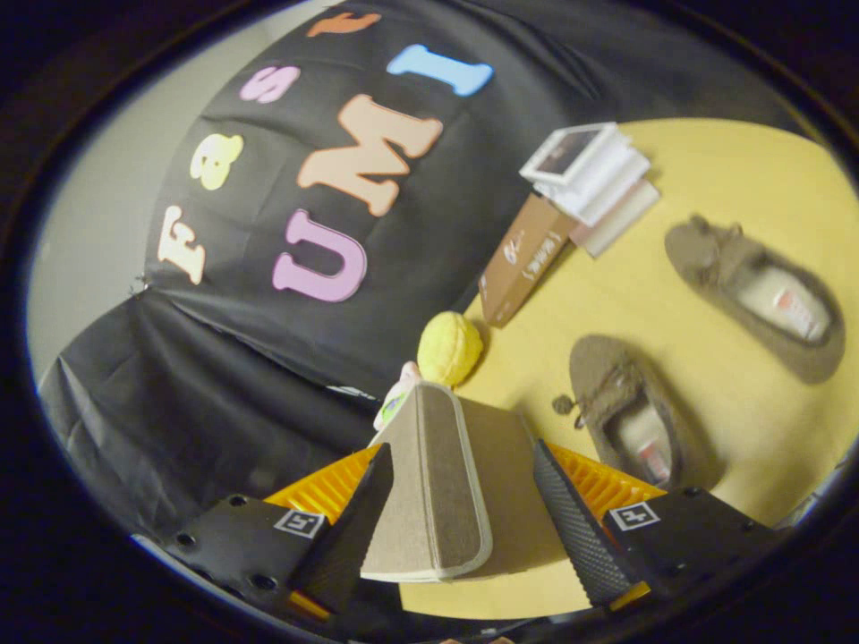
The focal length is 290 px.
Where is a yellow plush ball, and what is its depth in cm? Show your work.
Location: (447, 345)
Edge pixels: (421, 337), (476, 361)
Span in the image = sqrt((476 - 421)^2 + (361 - 337)^2) = 60 px
Actual span ≈ 12.8 cm
Depth = focal length * actual span / span in the image = 290 * 12.8 / 60 = 61.9 cm
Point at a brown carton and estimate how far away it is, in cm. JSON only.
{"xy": [531, 244], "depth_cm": 48.8}
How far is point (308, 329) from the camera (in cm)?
100.2
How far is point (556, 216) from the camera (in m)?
0.43
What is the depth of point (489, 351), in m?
0.59
